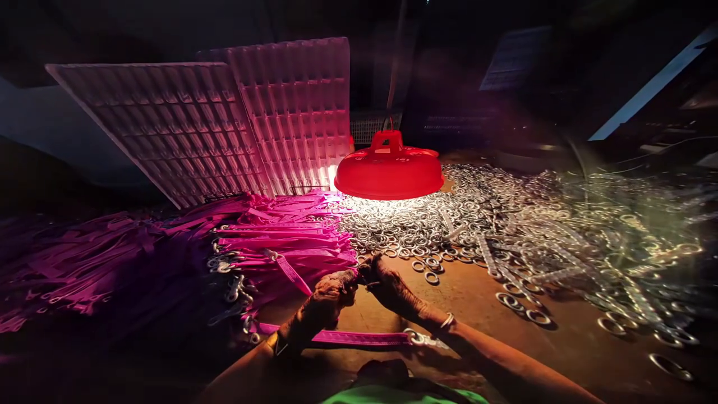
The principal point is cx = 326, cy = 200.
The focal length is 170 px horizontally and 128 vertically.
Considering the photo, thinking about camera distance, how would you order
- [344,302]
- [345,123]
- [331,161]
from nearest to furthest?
[344,302], [345,123], [331,161]

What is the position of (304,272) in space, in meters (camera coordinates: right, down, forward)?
(-0.053, 0.226, 0.415)

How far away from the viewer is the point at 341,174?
436mm

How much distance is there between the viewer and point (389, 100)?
34.5cm

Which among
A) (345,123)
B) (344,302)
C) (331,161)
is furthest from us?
(331,161)

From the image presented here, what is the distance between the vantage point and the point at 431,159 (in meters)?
0.394

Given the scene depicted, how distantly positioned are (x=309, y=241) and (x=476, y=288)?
378 mm

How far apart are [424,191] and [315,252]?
300 mm

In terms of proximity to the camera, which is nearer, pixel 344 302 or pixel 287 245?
pixel 344 302

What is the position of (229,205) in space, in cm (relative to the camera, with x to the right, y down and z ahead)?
(-35.6, 2.3, 64.0)

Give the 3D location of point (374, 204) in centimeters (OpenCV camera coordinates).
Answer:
(16.4, 1.3, 59.3)

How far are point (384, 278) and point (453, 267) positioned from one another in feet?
0.806

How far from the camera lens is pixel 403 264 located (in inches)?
16.94

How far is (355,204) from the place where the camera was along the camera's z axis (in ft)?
1.965

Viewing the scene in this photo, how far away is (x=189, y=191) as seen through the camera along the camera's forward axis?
24.69 inches

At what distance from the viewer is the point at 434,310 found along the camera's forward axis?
257 mm

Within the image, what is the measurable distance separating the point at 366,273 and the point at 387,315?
14.5 centimetres

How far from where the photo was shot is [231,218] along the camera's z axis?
61.8 centimetres

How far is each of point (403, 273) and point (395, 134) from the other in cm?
42.2

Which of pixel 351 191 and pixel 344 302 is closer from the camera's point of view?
pixel 344 302

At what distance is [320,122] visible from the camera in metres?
0.510

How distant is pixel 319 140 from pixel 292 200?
28.5cm

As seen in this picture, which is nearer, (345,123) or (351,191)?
(351,191)
